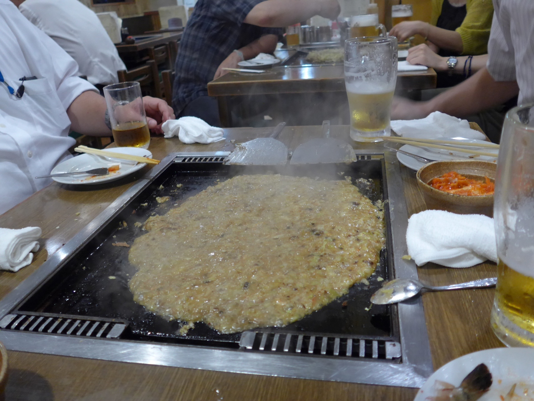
**Question:** How much jaw opening does the glass of beer at (370, 85) require, in millimetres?
**Answer:** It measures about 81 millimetres.

**Question:** Would you say the metal spoon at (417, 286) or the chopstick at (440, 147) is farther from the camera?
**Answer:** The chopstick is deeper.

**Question:** Quick one: depth of the glass of beer at (370, 85), in millimetres?
**Answer:** Roughly 861 millimetres from the viewpoint.

**Question:** The length of the glass of beer at (370, 85) is what, in millimetres?
**Answer:** 171 millimetres or so.

**Question:** the depth at the wooden chopstick pair at (443, 147), in millimetres?
**Answer:** It's about 716 millimetres away.

